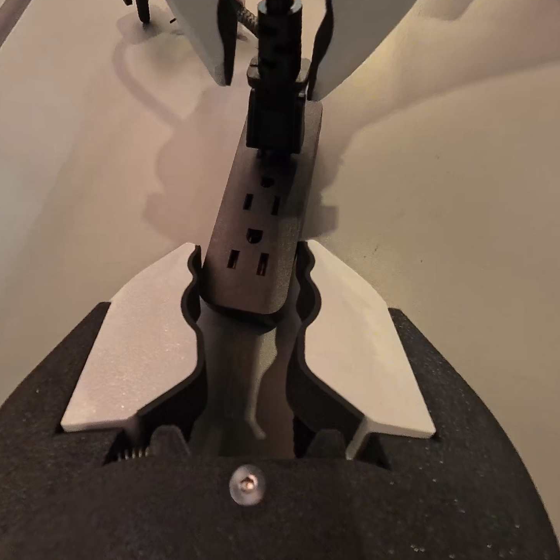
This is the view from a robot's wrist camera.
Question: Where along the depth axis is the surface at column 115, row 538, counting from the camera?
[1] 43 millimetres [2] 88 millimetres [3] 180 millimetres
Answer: 1

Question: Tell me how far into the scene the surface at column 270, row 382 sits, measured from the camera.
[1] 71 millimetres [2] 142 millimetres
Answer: 2

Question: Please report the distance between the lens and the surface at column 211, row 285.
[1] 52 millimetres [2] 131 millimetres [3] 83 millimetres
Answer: 2

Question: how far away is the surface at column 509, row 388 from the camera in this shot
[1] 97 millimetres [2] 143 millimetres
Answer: 2

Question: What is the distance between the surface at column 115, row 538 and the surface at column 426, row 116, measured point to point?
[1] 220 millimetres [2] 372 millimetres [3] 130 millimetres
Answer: 1

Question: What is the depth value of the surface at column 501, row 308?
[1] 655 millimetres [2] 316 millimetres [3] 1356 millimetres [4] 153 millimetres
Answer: 4

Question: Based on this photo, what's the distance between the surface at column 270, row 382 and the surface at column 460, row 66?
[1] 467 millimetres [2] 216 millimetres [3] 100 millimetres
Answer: 2

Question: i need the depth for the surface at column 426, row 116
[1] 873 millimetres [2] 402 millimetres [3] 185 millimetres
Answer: 3

